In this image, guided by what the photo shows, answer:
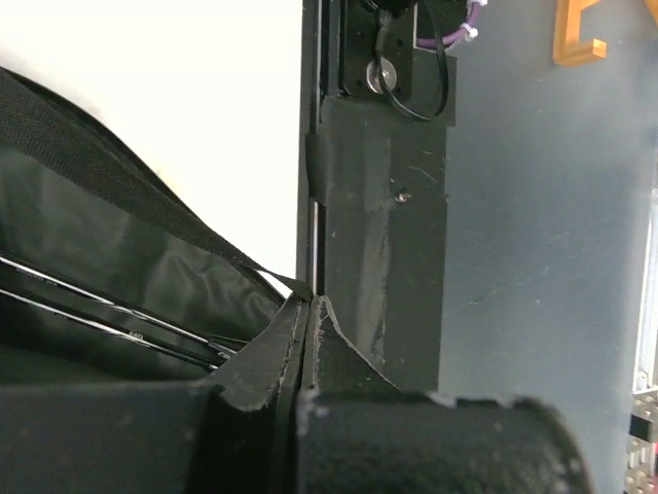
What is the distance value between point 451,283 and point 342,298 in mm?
125

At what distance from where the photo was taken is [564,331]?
0.547 metres

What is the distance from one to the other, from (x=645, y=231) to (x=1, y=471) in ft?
2.436

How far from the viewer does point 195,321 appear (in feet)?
1.123

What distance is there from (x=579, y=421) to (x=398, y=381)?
322 millimetres

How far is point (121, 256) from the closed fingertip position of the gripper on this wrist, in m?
0.223

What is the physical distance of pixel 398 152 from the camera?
1.329 ft

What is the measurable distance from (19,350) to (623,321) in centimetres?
69.0

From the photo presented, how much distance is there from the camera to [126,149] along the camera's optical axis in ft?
0.997

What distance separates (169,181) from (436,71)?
0.855ft

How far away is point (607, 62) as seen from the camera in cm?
53.7

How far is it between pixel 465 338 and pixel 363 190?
0.649ft

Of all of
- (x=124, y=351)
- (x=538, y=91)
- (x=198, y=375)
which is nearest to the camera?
(x=124, y=351)

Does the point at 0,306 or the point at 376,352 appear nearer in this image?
the point at 0,306

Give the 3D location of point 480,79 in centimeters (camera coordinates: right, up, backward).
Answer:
(15.1, 16.6, -44.3)

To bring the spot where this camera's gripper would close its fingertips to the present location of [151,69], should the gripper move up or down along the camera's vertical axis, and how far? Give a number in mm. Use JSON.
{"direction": "up", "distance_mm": 141}

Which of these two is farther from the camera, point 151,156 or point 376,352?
point 376,352

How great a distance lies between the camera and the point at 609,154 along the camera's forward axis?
0.557 m

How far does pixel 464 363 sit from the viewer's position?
0.469 m

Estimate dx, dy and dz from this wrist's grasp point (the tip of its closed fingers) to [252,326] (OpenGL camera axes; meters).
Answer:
(-0.055, -0.046, -0.209)

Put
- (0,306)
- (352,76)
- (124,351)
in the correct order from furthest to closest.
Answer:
(352,76)
(124,351)
(0,306)

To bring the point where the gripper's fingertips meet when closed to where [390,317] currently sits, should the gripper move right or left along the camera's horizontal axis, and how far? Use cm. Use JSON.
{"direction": "right", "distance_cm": 6.4}

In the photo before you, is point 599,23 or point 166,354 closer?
point 166,354

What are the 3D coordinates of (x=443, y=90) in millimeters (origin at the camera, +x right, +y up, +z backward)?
(107, 147, -418)

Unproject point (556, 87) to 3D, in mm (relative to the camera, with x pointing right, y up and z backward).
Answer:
(255, 178, -498)

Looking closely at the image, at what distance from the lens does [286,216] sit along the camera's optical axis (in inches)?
14.29

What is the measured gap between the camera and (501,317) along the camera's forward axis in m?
0.489
